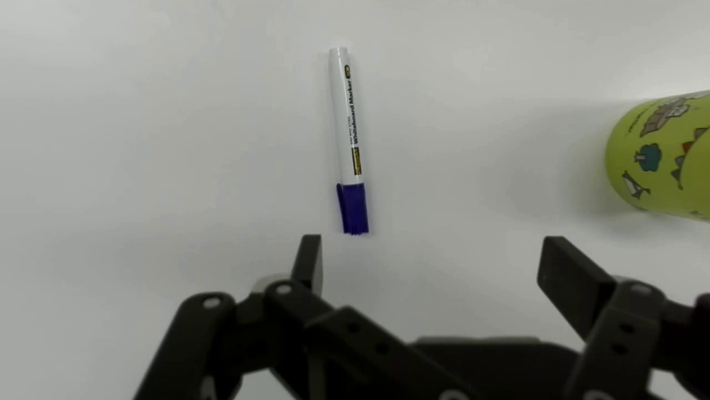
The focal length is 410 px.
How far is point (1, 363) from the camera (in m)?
0.31
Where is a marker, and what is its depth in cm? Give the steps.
Position in the image: (351, 186)
Opposite edges: (337, 47), (354, 233)
Apparent size = √((354 − 337)² + (233 − 47)²) = 187 px
Actual size ≈ 13.0 cm
Distance = focal length × actual size / apparent size = 410 × 13.0 / 187 = 28.5 cm
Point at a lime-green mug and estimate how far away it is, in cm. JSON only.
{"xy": [659, 140], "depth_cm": 25.0}
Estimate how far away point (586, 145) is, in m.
0.30
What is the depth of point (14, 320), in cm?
30.3
